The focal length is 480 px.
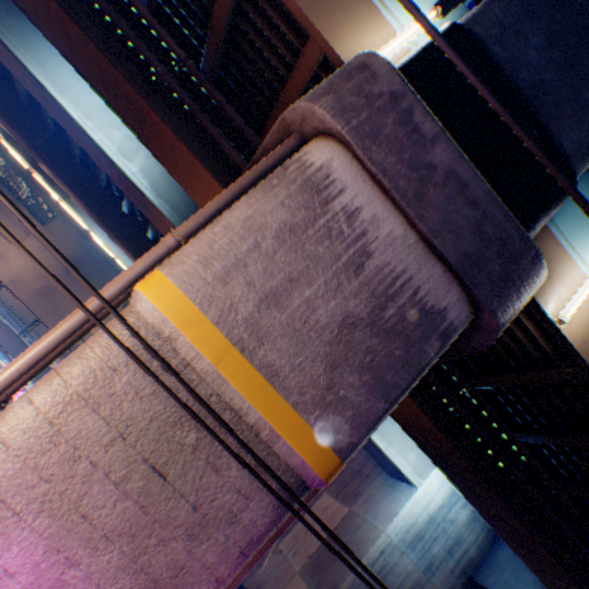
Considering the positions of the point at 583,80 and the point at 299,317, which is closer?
the point at 299,317

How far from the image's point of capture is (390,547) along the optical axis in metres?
15.3

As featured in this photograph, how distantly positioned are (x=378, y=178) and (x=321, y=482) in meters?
3.90

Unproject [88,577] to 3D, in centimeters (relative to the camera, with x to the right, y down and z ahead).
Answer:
(-209, 289, 479)

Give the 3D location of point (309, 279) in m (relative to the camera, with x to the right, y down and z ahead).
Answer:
(0.20, -0.17, 5.92)

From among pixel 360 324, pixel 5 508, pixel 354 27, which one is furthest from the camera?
pixel 354 27

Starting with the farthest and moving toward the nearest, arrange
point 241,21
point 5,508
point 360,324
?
point 241,21 → point 360,324 → point 5,508

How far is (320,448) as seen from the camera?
18.4ft

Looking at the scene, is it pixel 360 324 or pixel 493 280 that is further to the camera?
pixel 493 280

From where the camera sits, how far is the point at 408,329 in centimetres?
618

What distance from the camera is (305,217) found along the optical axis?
604 cm

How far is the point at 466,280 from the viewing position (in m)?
6.44

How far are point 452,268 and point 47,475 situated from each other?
5.35 m

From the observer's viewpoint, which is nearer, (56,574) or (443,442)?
(56,574)

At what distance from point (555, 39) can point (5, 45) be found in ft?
48.6

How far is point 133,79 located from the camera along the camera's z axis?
33.2 feet

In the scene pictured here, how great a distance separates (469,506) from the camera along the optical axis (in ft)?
53.7

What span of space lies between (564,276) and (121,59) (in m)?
9.31

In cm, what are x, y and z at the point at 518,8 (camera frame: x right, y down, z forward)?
(350, -440, 768)

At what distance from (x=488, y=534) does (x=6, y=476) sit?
16.7 metres

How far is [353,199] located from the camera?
6268 millimetres

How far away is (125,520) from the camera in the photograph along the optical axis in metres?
4.98

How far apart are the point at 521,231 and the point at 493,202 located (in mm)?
600
